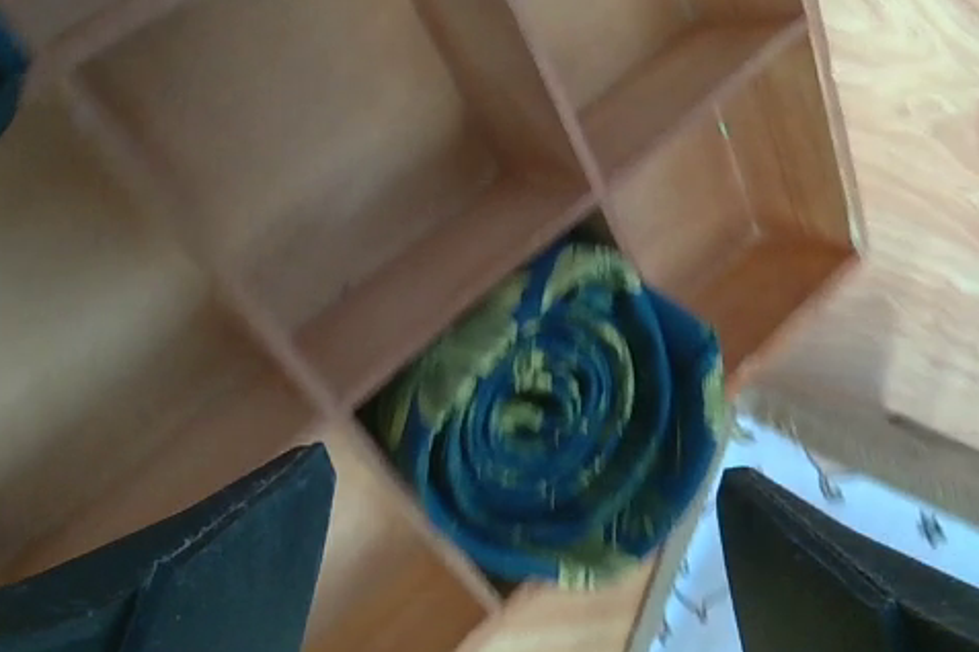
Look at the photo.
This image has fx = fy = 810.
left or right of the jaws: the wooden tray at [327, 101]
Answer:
left
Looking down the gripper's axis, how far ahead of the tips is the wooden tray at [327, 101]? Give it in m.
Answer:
0.098 m
